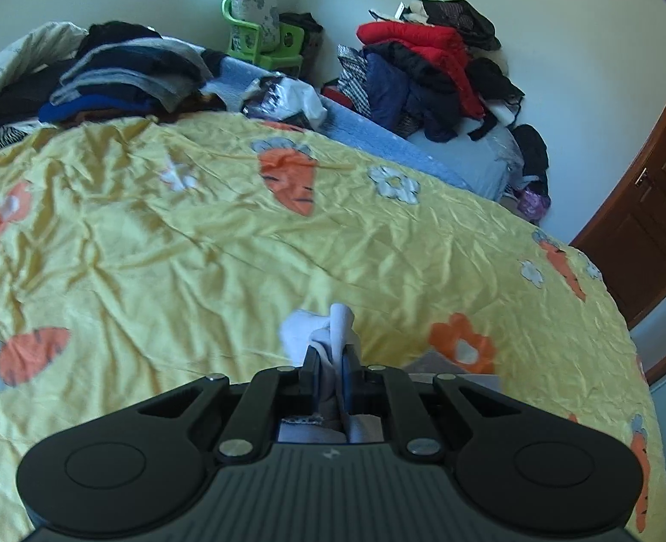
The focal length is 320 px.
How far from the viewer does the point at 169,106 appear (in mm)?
420

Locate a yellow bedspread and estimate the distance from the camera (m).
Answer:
[196,257], 0.289 m

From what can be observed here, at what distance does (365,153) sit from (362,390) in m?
0.53

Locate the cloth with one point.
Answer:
(329, 334)

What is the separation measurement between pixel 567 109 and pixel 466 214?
1.65m

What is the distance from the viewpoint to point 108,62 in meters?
0.34

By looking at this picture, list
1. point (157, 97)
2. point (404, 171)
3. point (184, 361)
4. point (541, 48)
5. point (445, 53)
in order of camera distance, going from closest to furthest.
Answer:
point (184, 361), point (157, 97), point (404, 171), point (445, 53), point (541, 48)

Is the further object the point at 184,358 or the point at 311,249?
the point at 311,249

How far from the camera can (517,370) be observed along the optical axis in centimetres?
33.0

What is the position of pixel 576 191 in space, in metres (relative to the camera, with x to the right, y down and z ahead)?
(1.529, -0.505, 1.539)

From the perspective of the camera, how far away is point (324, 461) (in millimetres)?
56

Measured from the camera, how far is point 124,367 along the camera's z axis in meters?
0.20

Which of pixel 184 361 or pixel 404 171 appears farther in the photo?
pixel 404 171

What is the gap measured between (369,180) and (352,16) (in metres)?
2.10

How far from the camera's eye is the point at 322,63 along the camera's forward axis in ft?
6.74

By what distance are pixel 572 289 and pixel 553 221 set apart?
1569 mm

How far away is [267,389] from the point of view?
0.279ft

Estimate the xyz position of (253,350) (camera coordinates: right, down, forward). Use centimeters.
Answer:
(-6.5, 6.5, 25.3)

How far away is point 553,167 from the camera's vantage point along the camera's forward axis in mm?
1564
